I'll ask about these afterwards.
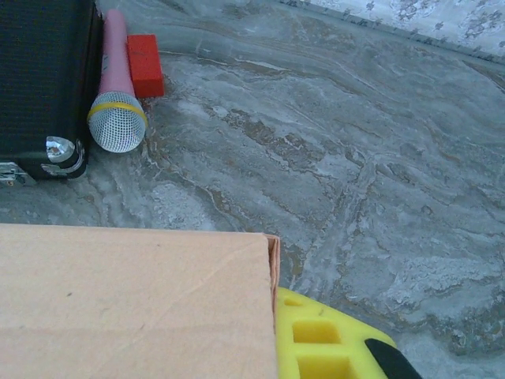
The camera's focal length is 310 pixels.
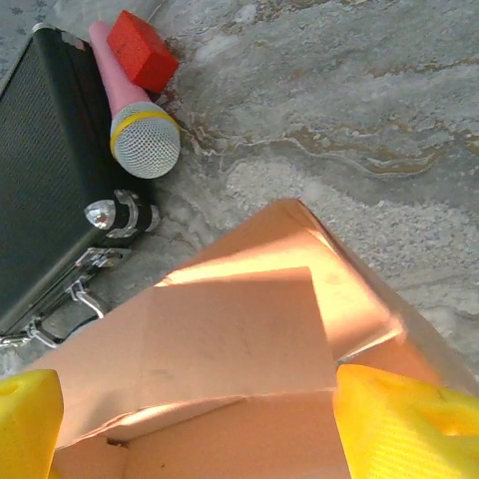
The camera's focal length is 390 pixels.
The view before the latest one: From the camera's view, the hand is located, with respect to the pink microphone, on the right.
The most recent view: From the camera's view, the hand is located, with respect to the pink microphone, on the right.
